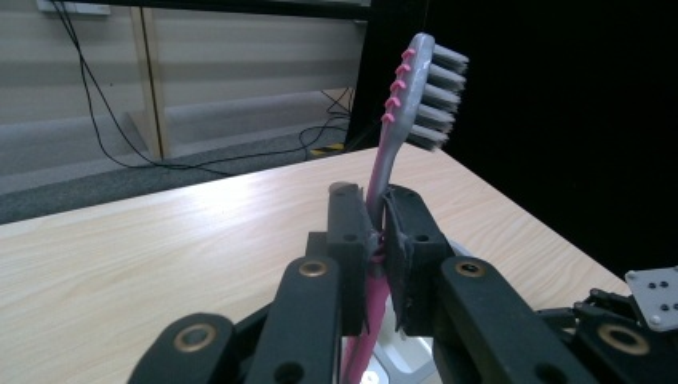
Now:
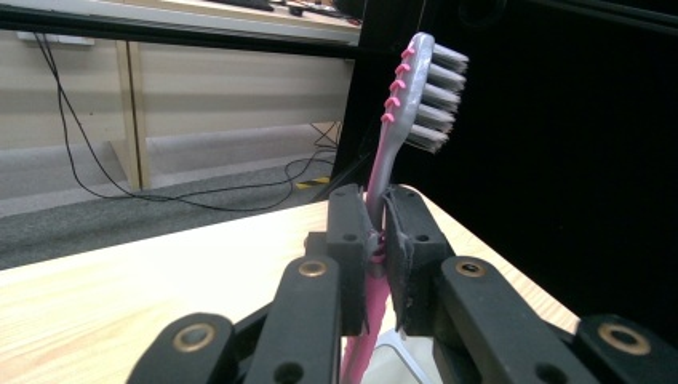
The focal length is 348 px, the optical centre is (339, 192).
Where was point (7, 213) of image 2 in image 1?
[41, 183]
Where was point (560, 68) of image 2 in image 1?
[578, 20]
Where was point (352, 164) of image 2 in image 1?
[365, 129]
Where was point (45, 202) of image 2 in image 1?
[74, 172]
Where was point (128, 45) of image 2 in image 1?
[142, 13]
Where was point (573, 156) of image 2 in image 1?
[589, 111]
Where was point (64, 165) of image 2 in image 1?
[89, 137]
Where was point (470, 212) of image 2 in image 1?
[484, 172]
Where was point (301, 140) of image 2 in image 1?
[313, 107]
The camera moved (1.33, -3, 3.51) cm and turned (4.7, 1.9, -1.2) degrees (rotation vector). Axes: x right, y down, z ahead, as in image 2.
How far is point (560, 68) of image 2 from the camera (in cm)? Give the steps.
Match in image 1: (578, 20)
Lens distortion: small
Corrected for the turn = (578, 20) rotated by (-4.7, -1.9, 1.2) degrees = (557, 62)
Parallax in y = 62 - 68 = -6 px, too small to triangulate
Depth ≈ 99.7 cm
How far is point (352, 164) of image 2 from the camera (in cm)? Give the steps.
Match in image 1: (365, 129)
Lens distortion: small
Corrected for the turn = (365, 129) rotated by (-4.7, -1.9, 1.2) degrees = (354, 159)
Parallax in y = 159 - 164 = -5 px, too small to triangulate
Depth ≈ 155.7 cm
